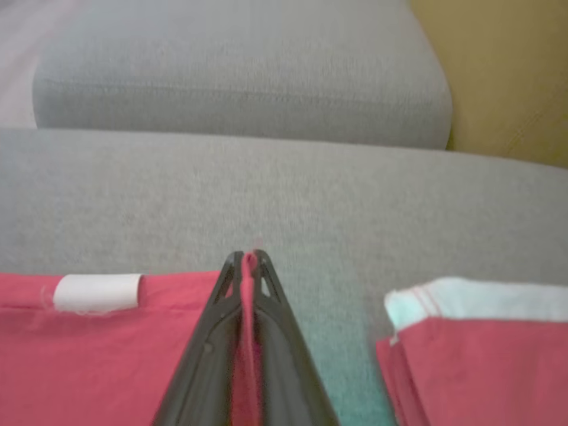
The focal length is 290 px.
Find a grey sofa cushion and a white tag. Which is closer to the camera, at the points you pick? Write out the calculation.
Grey sofa cushion: pixel (316, 70), depth: about 33.3 cm
White tag: pixel (110, 293), depth: about 12.9 cm
Compare the depths: 12.9 < 33.3
Closer to the camera: white tag
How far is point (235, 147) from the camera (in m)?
0.235
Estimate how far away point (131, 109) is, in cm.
34.2
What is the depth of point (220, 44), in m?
0.344
